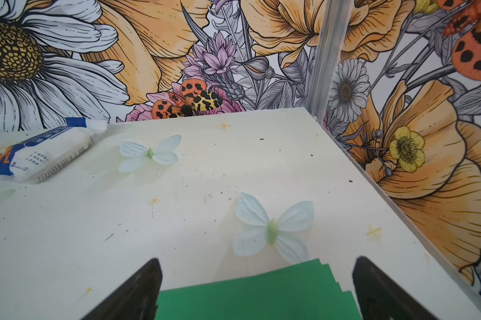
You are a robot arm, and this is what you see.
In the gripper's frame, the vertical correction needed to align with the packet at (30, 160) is 1.4 inches down.
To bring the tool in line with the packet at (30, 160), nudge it left.
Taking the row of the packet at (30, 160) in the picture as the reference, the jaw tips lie below it.
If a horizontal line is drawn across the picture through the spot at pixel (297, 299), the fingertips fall above it.
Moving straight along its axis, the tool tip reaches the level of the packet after 6.6 inches.
